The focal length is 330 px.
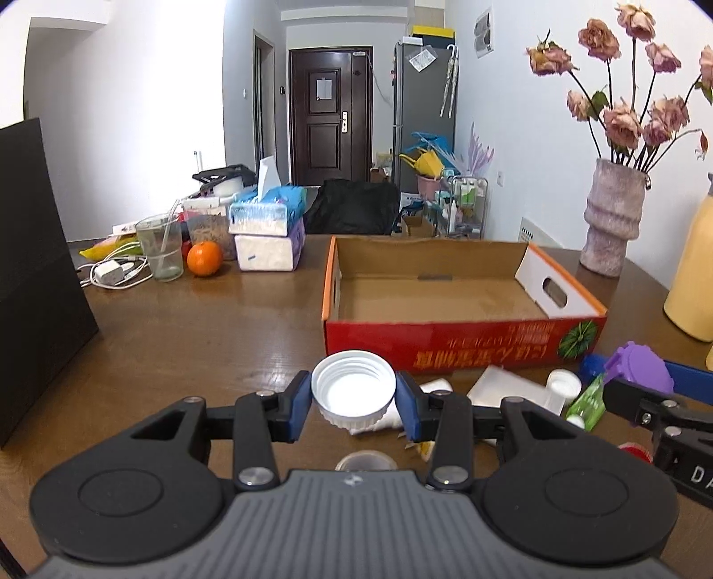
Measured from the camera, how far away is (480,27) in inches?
64.54

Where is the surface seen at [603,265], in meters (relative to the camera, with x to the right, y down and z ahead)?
(0.527, -0.068, 0.561)

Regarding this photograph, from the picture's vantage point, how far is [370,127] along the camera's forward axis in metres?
4.28

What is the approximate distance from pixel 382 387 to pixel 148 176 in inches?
128.63

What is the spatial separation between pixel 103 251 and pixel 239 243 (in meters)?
0.37

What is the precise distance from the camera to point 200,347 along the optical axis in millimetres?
373

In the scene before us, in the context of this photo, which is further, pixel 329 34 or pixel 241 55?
pixel 329 34

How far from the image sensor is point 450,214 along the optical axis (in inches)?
81.65

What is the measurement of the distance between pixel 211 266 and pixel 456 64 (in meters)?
3.00

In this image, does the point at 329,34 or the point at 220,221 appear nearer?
the point at 220,221

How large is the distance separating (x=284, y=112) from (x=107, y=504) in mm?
4861

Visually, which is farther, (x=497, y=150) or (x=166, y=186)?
(x=166, y=186)

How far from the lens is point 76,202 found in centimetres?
260.4

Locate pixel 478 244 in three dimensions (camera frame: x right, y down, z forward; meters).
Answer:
(0.198, -0.085, 0.503)

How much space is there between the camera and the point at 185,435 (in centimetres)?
7.1

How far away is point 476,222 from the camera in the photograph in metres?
2.07

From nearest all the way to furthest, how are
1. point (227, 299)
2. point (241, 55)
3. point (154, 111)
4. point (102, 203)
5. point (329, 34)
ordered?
point (227, 299)
point (154, 111)
point (241, 55)
point (102, 203)
point (329, 34)

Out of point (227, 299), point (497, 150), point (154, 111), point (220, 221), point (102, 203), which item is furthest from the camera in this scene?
point (102, 203)

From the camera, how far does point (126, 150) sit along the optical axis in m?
2.38

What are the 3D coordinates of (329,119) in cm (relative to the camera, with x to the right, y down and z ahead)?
(-36.7, -252.7, 424.9)

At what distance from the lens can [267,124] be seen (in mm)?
3630

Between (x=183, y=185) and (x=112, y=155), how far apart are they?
3.113 feet

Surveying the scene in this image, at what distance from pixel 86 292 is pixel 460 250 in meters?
0.69
